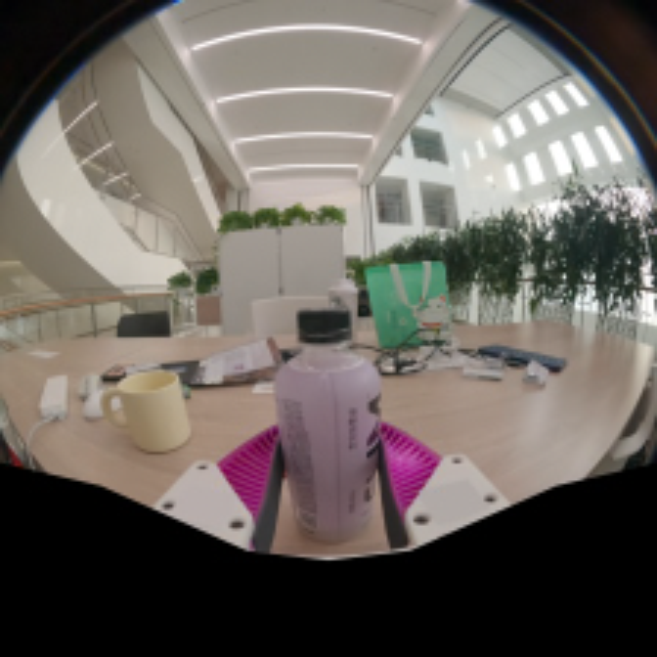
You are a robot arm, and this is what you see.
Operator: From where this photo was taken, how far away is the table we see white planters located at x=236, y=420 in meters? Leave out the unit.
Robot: 0.34
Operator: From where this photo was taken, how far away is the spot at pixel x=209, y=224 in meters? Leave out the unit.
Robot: 5.65
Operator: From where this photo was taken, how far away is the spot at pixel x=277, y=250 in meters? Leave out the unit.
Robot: 2.98
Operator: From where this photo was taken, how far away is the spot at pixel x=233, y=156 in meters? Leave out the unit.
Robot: 5.49
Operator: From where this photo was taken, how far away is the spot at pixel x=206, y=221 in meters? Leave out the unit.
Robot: 5.56
